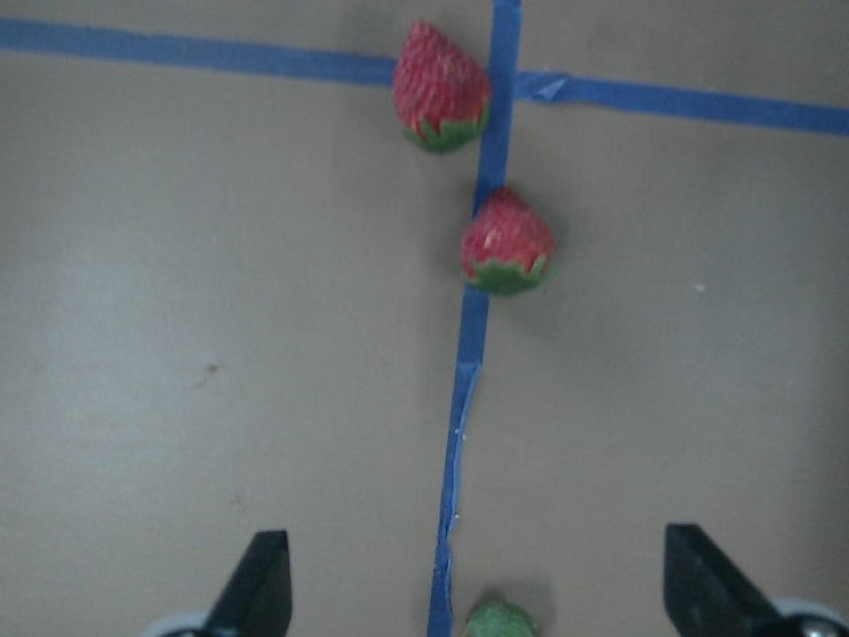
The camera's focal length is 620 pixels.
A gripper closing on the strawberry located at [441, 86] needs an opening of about 3 cm.
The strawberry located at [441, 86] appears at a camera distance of 18 cm.
